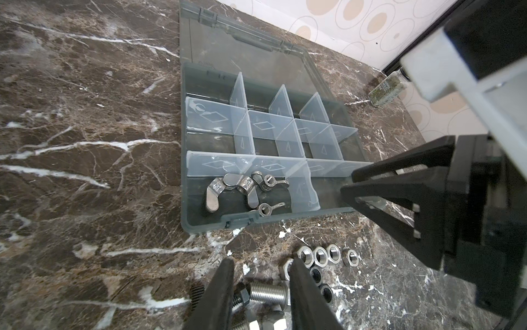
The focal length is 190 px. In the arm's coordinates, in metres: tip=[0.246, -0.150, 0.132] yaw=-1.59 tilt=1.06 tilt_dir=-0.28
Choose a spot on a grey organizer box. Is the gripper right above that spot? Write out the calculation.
Grey organizer box: at (299, 142)
Going straight down, the gripper lands at: (208, 277)
Error right in the picture ≈ 0.089 m
Error up in the picture ≈ 0.148 m
Picture right, in the arm's axes = (cos(yaw), sin(yaw)) = (cos(-1.59), sin(-1.59)) = (-0.019, -1.000)
Picture up, in the arm's axes = (-sin(yaw), cos(yaw)) = (1.000, -0.019)
Move = error right × picture right + error up × picture up = 0.089 × (-0.019, -1.000) + 0.148 × (1.000, -0.019) = (0.146, -0.092) m
Target = tip + move = (0.246, -0.150) + (0.146, -0.092) = (0.392, -0.242) m
Length of the move = √(0.146² + (-0.092)²) = 0.173 m
Lined up (within 0.02 m)? 0.173 ≥ 0.02, so no
